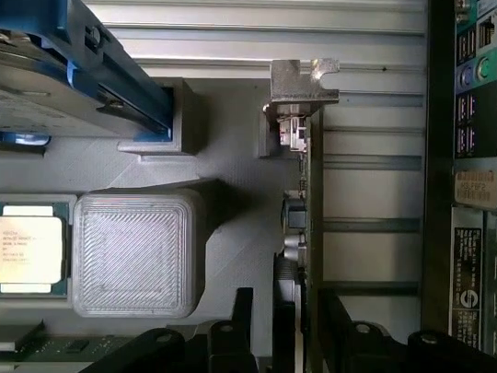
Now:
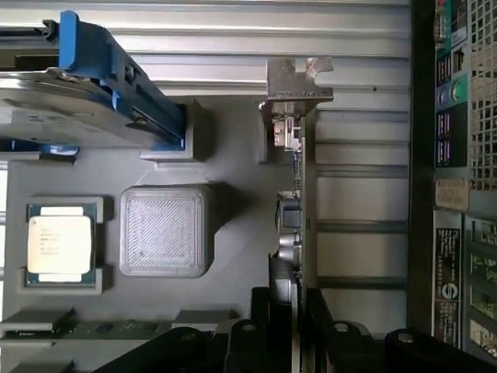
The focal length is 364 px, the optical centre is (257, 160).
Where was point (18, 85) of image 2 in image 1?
out of view
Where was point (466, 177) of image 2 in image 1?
[495, 169]
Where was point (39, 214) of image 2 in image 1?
[1, 214]
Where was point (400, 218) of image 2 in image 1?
[413, 216]
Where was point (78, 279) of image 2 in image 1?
[47, 290]
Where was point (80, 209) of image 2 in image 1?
[50, 209]
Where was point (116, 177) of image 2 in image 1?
[93, 171]
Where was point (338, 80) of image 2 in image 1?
[344, 59]
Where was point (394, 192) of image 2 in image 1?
[406, 186]
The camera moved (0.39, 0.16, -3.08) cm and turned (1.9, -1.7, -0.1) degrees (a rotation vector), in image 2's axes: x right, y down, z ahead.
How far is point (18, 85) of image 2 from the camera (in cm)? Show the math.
Match in image 1: out of view, so can't triangulate
Depth: about 10.7 cm
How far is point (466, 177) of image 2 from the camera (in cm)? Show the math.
Match in image 1: (495, 169)
Lens distortion: small
With the camera's turn undone = (495, 169) rotated by (-1.9, 1.7, 0.1) degrees = (511, 182)
Disparity in x = 511 - 466 = 45 px
Pixels from centre = 511 - 257 = 254 px
Depth = (focal length * move right - pixels from centre * move ahead) / disparity = (364 * 0.39 - 254 * (-3.08)) / 45 = (141.96 - (-782.32)) / 45 = 924.28 / 45 = 20.5 cm
